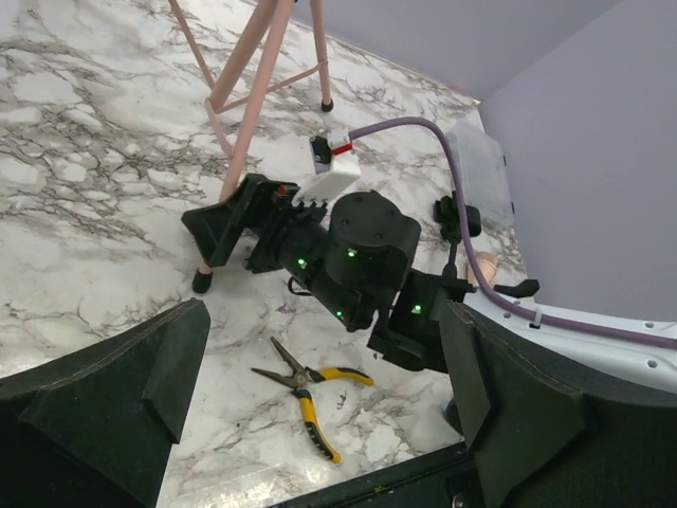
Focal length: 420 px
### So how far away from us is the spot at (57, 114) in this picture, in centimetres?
43.2

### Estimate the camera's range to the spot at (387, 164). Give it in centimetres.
72.2

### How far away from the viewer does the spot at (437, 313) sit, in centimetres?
34.9

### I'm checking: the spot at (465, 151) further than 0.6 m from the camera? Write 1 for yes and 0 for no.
1

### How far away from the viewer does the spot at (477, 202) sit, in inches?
31.2

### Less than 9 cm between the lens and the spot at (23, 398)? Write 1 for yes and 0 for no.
1

